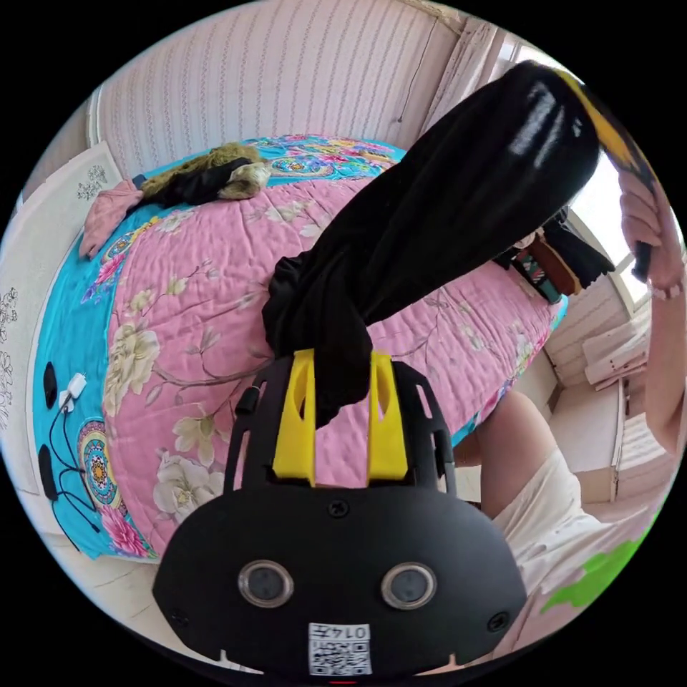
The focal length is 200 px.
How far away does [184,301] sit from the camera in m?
0.31

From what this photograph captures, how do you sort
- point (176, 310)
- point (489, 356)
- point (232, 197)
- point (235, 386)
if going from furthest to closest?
1. point (232, 197)
2. point (489, 356)
3. point (176, 310)
4. point (235, 386)

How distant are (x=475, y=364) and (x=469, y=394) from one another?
2.74 inches

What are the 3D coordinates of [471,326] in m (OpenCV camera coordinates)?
(0.291, -0.054, 0.413)

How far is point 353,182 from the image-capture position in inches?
25.93

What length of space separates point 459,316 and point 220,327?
1.599 feet

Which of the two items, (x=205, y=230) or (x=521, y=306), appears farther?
(x=521, y=306)

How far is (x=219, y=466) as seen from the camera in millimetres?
211

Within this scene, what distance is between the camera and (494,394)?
393mm

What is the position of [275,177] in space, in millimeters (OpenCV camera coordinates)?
(-277, -666, 578)

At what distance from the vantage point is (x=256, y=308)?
32.6cm

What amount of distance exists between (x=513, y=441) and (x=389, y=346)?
0.37m

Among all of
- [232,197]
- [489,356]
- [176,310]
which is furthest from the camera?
[232,197]

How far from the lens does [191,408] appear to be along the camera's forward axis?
0.753 feet

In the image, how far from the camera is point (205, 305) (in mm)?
318

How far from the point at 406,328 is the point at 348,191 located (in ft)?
1.96

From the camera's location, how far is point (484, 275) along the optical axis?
0.52 m

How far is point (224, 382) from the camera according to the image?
259 mm

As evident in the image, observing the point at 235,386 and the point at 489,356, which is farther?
the point at 489,356

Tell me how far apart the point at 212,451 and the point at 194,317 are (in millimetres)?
238

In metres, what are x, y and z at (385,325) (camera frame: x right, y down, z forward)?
(0.070, -0.045, 0.361)

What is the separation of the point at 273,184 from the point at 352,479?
2.925 feet

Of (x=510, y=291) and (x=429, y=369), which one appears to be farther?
(x=510, y=291)
